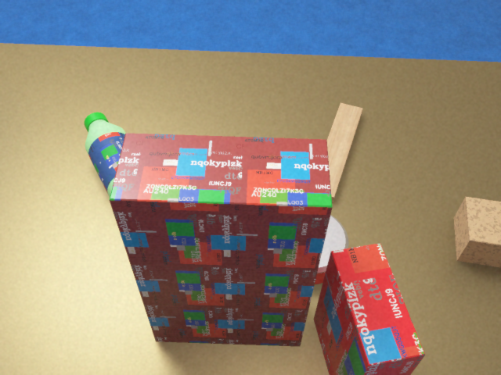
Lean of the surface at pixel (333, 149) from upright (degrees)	90
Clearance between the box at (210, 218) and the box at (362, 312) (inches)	0.6
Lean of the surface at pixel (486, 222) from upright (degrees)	90
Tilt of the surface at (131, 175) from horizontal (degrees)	0
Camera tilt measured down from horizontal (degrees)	52
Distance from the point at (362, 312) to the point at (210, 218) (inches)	5.9
